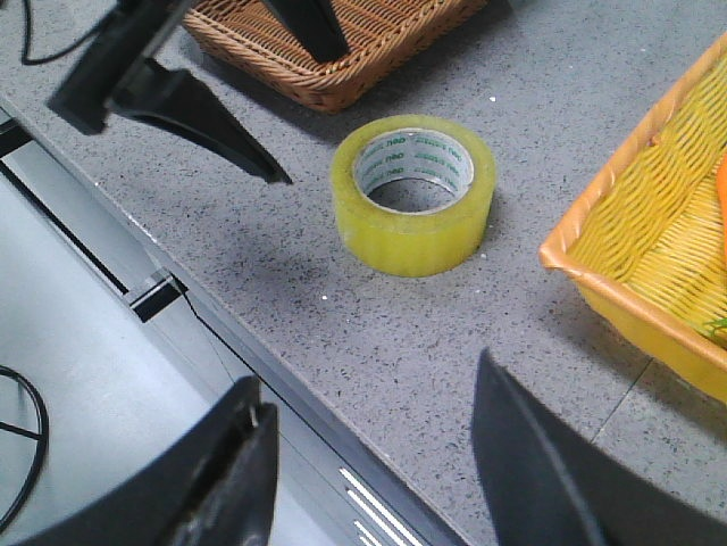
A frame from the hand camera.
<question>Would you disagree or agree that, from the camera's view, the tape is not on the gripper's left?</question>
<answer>Agree.</answer>
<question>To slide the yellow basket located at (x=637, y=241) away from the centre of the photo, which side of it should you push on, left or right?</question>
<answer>Left.</answer>
